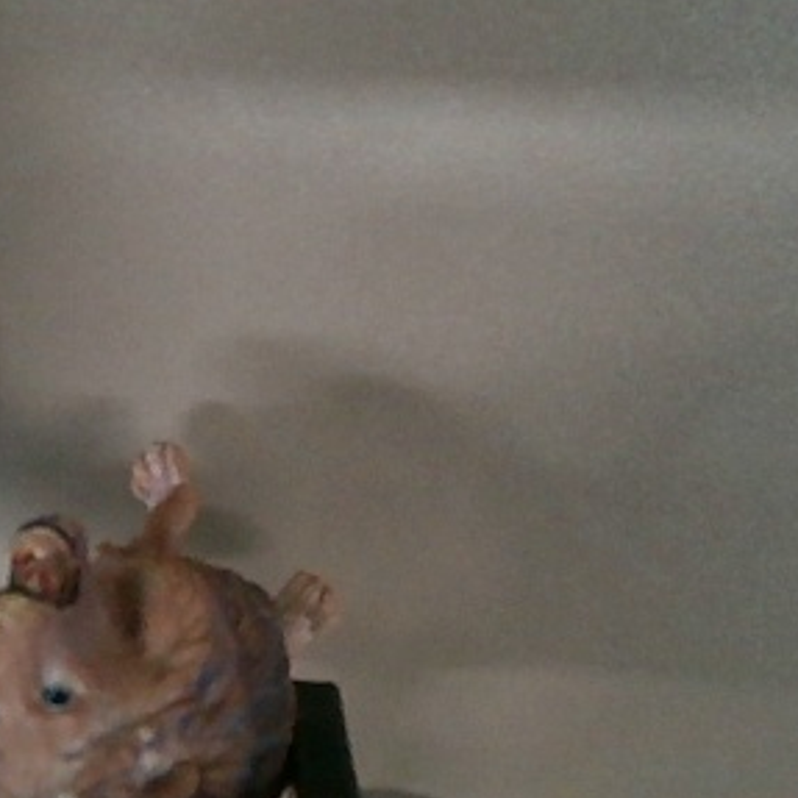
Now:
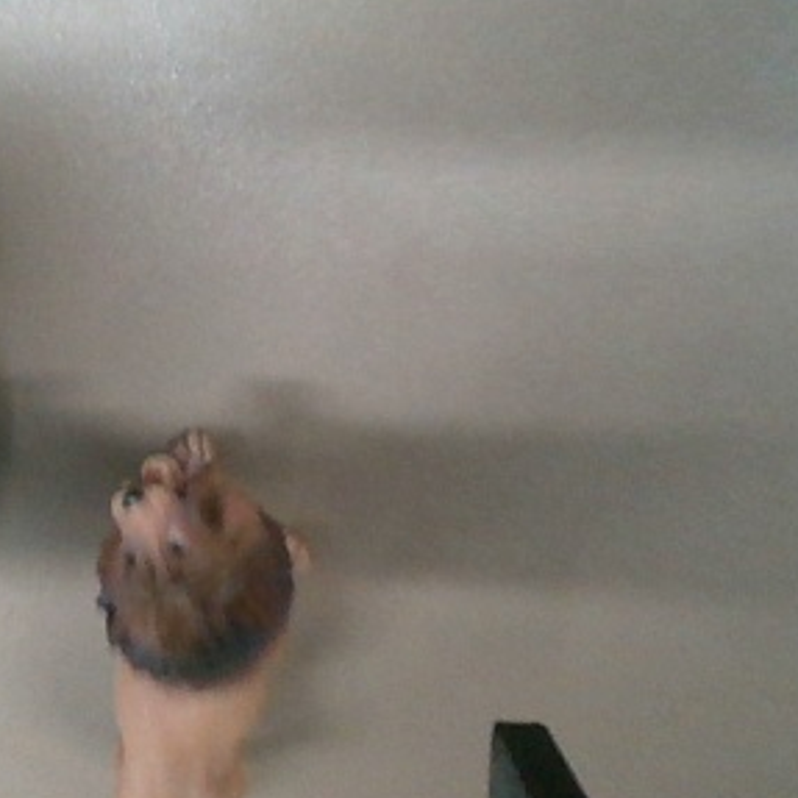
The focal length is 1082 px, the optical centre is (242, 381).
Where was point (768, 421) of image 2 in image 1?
out of view
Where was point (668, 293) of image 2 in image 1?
out of view
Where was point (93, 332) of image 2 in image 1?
[102, 227]
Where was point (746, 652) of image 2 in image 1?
out of view
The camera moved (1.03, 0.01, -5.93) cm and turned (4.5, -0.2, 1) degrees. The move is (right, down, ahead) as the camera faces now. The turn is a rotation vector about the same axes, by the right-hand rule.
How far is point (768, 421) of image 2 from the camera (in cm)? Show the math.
In image 1: out of view, so can't triangulate
Estimated depth ≈ 22.0 cm
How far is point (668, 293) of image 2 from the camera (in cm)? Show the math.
In image 1: out of view, so can't triangulate
Estimated depth ≈ 21.6 cm
